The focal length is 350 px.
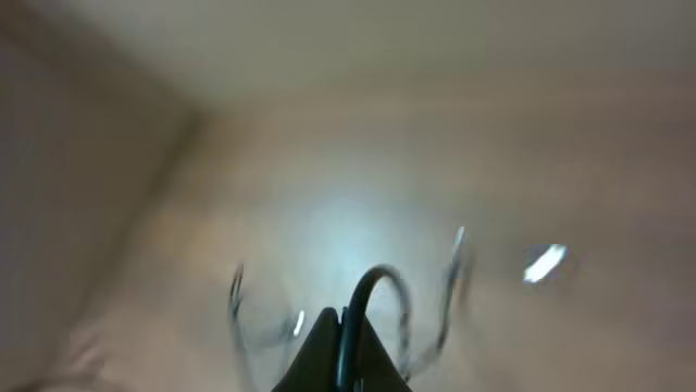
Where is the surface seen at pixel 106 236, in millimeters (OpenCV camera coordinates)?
(-560, 97, 822)

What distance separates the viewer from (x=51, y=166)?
73.5 centimetres

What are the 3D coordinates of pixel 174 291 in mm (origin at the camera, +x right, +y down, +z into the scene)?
(-306, 173, 632)

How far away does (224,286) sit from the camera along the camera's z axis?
56.3 centimetres

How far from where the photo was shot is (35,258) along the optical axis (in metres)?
0.73

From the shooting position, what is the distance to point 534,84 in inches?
15.91

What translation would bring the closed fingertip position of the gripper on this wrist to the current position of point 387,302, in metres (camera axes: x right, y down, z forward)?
(0.049, 0.086, 0.305)

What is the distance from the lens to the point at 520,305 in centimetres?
32.6

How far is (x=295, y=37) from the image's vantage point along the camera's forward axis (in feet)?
1.97

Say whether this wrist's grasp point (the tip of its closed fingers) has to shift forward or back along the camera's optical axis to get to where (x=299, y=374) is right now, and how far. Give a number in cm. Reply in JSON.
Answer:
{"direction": "back", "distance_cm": 3.5}

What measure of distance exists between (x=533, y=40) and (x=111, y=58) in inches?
33.45

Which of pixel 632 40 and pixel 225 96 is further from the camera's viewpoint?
pixel 225 96

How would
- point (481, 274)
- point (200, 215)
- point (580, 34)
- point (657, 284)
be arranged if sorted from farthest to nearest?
point (200, 215), point (580, 34), point (481, 274), point (657, 284)

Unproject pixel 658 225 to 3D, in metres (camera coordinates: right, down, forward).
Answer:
(0.264, 0.026, 0.293)

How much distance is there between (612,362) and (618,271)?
7.3cm

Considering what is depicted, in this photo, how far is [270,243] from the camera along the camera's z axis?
543mm

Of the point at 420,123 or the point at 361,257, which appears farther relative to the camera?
the point at 420,123

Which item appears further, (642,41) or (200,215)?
(200,215)

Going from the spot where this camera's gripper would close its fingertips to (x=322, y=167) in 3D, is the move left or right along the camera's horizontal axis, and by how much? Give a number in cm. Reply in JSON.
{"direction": "left", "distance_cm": 3.3}

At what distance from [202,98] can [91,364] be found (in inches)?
24.53

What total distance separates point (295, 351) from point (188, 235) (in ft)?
1.15

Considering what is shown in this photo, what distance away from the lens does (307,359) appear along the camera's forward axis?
65mm

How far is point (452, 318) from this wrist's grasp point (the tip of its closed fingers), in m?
0.30

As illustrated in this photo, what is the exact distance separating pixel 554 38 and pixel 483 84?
0.298 ft

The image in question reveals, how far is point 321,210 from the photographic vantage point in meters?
0.51

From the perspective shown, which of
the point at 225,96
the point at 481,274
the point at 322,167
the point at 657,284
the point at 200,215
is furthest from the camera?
the point at 225,96

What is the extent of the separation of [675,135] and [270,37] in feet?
1.88
